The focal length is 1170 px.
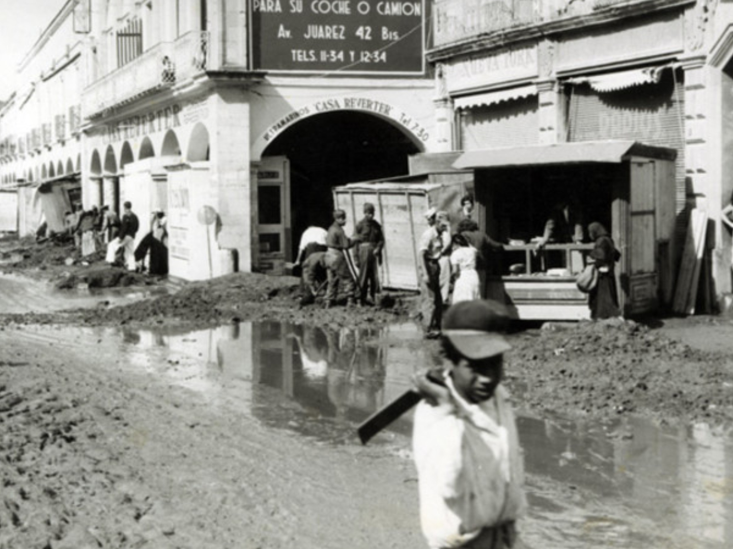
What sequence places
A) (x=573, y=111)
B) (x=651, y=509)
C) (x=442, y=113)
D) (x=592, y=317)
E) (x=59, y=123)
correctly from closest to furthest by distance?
(x=651, y=509), (x=592, y=317), (x=573, y=111), (x=442, y=113), (x=59, y=123)

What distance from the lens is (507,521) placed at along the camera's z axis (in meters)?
4.10

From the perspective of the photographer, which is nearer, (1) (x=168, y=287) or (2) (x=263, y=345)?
(2) (x=263, y=345)

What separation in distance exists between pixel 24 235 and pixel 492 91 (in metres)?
38.3

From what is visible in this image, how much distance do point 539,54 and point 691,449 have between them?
1238 centimetres

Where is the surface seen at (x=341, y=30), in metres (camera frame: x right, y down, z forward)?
(-0.57, -5.66, 27.15)

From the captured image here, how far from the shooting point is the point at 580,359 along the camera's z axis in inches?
509

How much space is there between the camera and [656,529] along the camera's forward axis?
6.98 metres

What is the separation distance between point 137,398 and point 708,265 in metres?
9.16

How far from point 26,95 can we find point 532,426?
210 feet

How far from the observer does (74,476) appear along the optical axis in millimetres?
8514

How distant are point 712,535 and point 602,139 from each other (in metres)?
13.3

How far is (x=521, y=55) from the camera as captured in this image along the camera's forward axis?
824 inches

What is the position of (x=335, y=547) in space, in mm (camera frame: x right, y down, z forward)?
(-181, 1579, 6768)

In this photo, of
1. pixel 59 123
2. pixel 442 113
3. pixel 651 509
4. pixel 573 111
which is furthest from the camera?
pixel 59 123

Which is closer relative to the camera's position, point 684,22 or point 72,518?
point 72,518

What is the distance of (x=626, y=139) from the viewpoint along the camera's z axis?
1908 centimetres

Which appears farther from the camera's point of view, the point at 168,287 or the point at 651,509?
the point at 168,287

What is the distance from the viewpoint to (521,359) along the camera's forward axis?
1355cm

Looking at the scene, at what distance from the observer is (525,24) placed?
20.4 meters

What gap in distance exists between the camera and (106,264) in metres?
32.1

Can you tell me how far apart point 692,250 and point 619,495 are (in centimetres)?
996

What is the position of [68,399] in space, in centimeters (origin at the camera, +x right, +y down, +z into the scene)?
(-294, 123, 1158)
